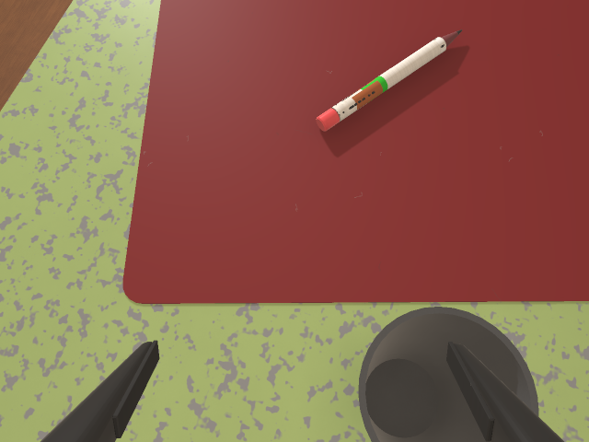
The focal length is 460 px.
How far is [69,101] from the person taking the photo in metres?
0.379

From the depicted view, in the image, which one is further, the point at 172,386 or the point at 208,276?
the point at 208,276

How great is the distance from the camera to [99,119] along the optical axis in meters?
0.372

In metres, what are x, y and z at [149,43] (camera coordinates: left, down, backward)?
(0.125, -0.153, -0.399)

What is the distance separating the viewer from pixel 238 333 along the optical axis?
1.010 ft

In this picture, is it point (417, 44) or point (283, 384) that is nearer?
point (283, 384)

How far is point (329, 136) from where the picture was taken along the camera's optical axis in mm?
360

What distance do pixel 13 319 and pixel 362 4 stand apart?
372 mm

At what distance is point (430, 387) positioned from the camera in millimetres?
289

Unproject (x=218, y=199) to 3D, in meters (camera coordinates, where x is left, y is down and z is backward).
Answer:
(0.056, -0.016, -0.343)

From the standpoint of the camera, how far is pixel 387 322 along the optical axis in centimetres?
30.8

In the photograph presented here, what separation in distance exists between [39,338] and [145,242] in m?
0.093

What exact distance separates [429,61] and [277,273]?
0.702ft

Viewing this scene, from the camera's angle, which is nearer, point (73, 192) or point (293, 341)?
point (293, 341)

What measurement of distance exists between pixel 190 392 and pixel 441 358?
0.512ft

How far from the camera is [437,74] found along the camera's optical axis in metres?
0.378

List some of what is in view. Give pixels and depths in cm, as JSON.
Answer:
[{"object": "cup", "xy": [425, 380], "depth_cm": 29.0}, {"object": "marker", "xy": [384, 82], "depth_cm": 36.2}]

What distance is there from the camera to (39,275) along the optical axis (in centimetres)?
32.6
